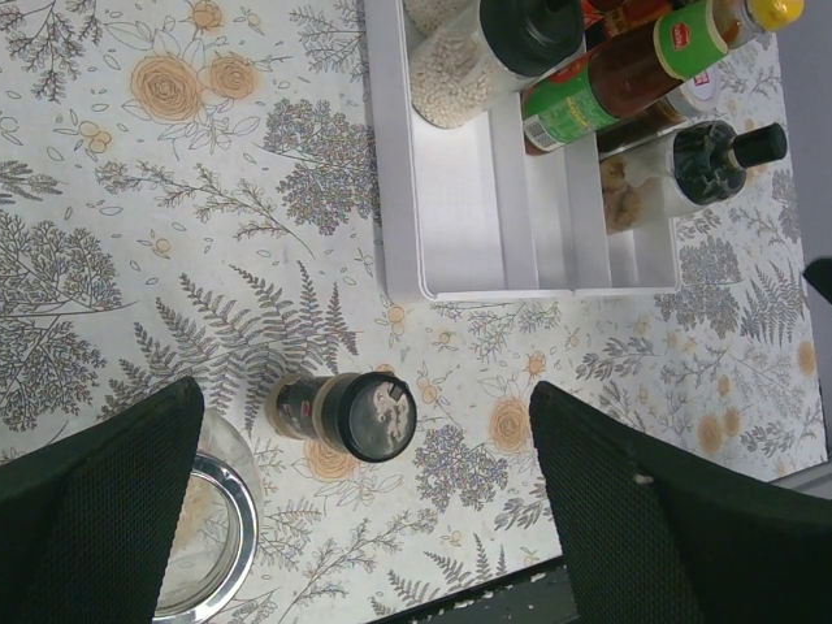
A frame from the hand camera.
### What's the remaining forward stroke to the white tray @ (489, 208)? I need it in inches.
approx. 10.2 in

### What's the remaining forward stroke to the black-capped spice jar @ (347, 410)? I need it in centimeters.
approx. 4.6 cm

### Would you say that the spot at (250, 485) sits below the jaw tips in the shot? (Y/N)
Y

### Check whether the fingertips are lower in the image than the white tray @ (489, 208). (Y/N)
Y

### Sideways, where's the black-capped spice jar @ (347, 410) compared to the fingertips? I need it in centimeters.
left by 1.0 cm

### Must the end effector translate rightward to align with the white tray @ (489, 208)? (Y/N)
Y

